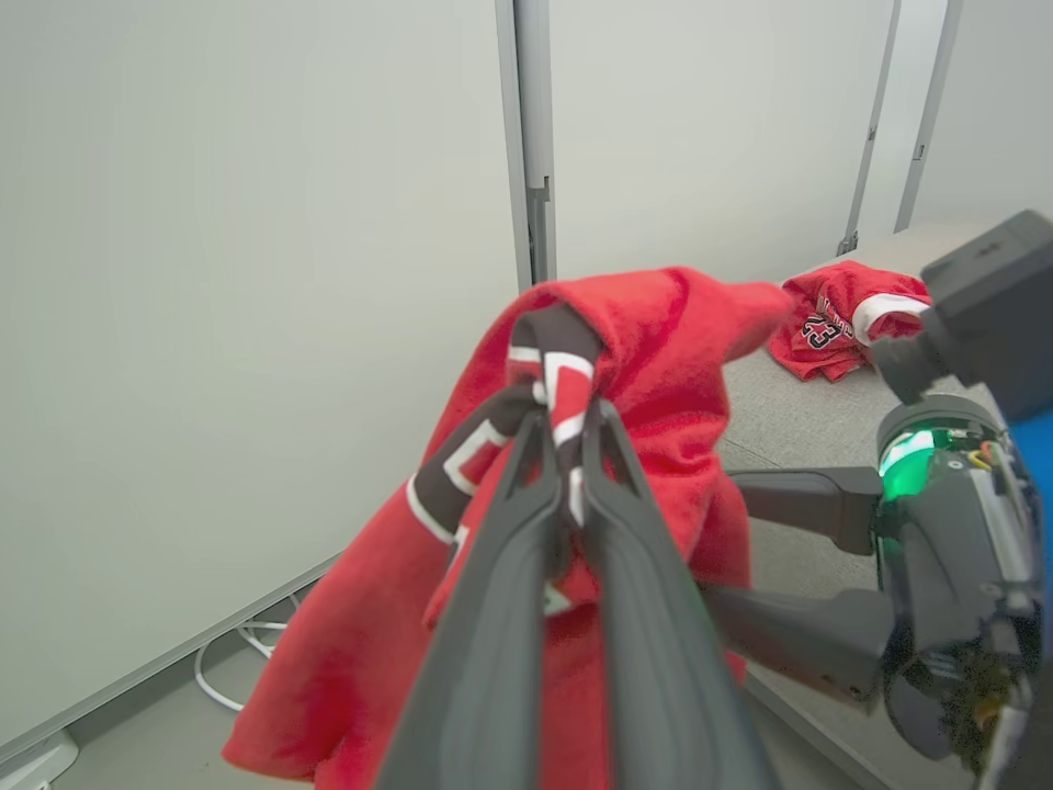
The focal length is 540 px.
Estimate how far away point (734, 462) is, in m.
0.471
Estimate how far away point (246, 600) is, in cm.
63.6
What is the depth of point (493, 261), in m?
0.720
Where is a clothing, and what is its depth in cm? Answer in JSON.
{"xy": [861, 303], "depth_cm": 47.4}
